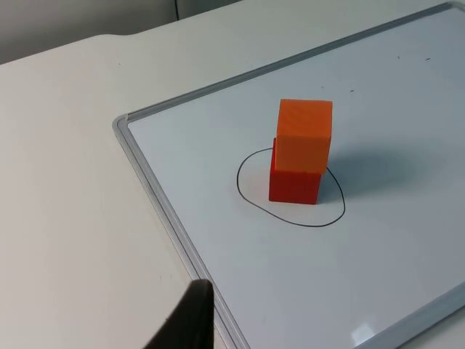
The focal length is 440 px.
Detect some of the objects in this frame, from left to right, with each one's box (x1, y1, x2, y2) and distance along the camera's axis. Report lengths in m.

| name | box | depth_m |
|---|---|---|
| whiteboard | [114, 4, 465, 349] | 0.422 |
| red cube | [269, 138, 322, 204] | 0.456 |
| orange cube | [275, 100, 333, 174] | 0.402 |

